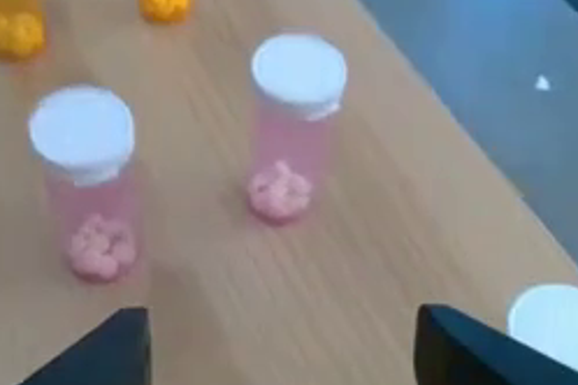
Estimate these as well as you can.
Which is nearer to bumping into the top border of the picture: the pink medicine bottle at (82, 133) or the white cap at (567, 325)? the pink medicine bottle
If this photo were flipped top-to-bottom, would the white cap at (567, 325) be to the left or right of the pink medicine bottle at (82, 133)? right
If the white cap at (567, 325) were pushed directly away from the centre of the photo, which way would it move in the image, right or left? right
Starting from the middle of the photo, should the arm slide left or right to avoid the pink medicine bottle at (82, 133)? right
